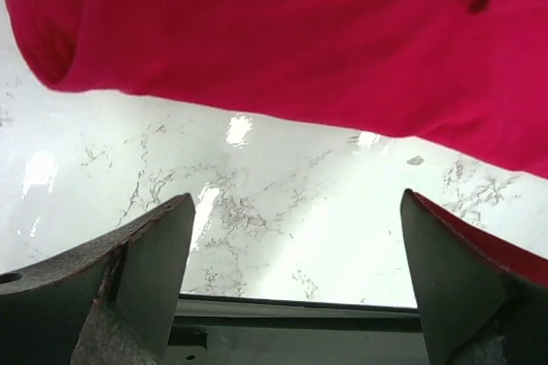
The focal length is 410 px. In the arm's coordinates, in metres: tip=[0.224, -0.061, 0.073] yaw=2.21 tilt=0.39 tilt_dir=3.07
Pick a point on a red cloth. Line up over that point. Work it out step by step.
Red cloth: at (459, 27)
Spot straight below the gripper: (262, 121)
Gap right in the image ≈ 0.095 m
Gap up in the image ≈ 0.042 m
Image right, in the arm's axes = (cos(yaw), sin(yaw)) = (cos(2.21), sin(2.21)) = (-0.597, 0.803)
Image up, in the arm's axes = (-sin(yaw), cos(yaw)) = (-0.803, -0.597)
Move = gap right × image right + gap up × image up = 0.095 × (-0.597, 0.803) + 0.042 × (-0.803, -0.597) = (-0.090, 0.051) m
Target = tip + move = (0.224, -0.061) + (-0.090, 0.051) = (0.134, -0.010) m
Distance to move = √((-0.090)² + 0.051²) = 0.103 m
Lined up before moving (within 0.02 m)? 0.103 ≥ 0.02, so no
